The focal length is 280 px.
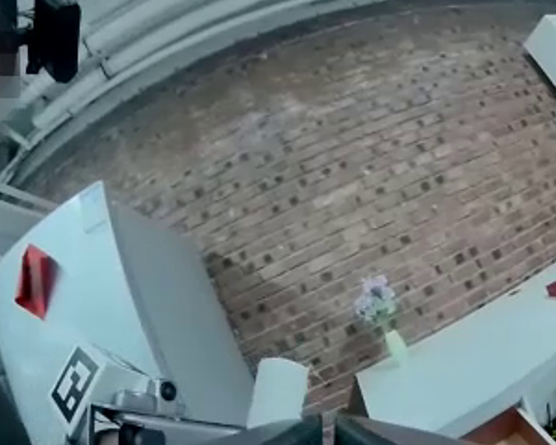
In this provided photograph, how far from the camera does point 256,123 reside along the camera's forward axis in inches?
55.32

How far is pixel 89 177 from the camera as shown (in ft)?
4.96

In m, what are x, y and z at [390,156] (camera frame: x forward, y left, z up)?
(1.246, -0.513, 0.321)

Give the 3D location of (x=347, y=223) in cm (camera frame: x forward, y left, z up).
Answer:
(119.1, -29.9, 0.0)

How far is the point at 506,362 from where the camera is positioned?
0.47 metres

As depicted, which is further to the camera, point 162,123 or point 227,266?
point 162,123

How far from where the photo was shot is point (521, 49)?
4.423ft

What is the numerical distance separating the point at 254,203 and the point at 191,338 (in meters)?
0.70

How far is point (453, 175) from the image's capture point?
3.850 ft

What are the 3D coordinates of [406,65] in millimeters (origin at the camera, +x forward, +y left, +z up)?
(1386, -673, 895)

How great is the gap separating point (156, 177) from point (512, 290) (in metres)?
1.79

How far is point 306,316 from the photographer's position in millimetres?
1112

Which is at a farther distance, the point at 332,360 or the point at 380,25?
the point at 380,25

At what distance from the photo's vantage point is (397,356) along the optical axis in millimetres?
819

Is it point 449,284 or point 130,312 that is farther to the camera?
point 449,284

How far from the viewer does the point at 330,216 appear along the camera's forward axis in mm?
1212

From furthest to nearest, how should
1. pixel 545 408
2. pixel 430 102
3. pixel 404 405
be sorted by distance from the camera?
pixel 430 102
pixel 545 408
pixel 404 405

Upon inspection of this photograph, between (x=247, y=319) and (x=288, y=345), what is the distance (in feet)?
0.68

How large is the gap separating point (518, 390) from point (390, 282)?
69.0 cm

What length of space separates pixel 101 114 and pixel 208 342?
62.56 inches

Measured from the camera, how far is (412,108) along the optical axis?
130.3 cm

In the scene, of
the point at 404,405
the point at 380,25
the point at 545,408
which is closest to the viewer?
the point at 404,405

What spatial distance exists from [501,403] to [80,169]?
2.13 metres
